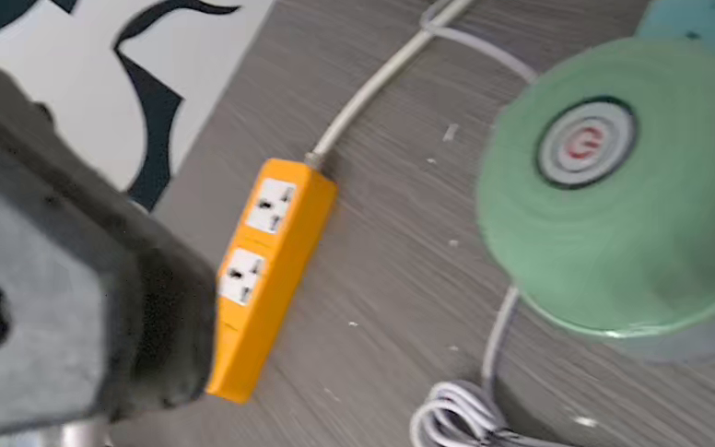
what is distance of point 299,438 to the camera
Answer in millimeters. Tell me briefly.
The depth of point 299,438 is 387 mm.
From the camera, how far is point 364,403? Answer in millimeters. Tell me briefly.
Point 364,403 is at a depth of 370 mm.
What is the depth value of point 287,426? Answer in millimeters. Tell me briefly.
Measured from the camera, point 287,426 is 397 mm away.
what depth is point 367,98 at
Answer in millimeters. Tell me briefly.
In this image, the depth of point 367,98 is roughly 458 mm.
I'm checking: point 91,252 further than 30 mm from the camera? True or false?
true
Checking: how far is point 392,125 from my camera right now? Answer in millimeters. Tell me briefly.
Point 392,125 sits 441 mm from the camera.
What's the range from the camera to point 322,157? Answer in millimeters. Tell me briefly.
Point 322,157 is at a depth of 458 mm.
